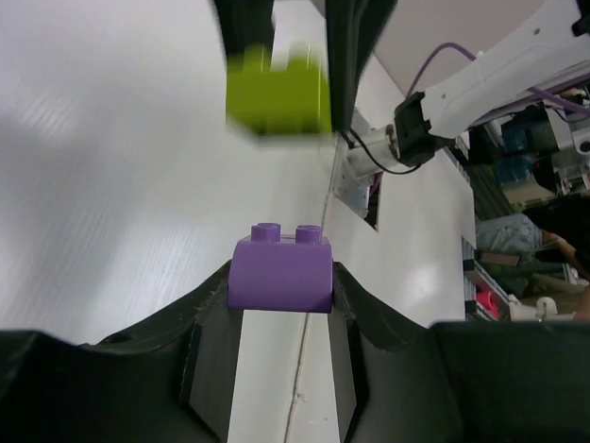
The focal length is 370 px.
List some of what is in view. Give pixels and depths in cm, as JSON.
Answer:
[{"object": "purple brick", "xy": [280, 270], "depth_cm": 11.4}]

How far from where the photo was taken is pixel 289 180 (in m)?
0.500

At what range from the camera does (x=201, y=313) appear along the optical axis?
0.092 m

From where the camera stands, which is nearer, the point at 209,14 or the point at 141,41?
the point at 141,41

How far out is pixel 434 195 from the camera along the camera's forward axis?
2.874 ft

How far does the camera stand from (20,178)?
275 millimetres

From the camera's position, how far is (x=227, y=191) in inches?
16.40

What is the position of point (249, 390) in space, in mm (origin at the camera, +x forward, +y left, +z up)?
(378, 46, -173)

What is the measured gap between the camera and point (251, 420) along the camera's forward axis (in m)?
0.370

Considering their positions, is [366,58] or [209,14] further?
[209,14]

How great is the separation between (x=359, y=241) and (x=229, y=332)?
19.00 inches

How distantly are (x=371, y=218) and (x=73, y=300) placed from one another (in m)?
0.467

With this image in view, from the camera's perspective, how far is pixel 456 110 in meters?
0.452

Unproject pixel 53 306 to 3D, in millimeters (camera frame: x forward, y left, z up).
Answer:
(271, 177, -62)

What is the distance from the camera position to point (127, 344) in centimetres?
6.9

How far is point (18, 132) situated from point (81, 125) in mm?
47

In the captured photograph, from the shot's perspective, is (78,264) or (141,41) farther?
(141,41)

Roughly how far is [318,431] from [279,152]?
0.349 meters
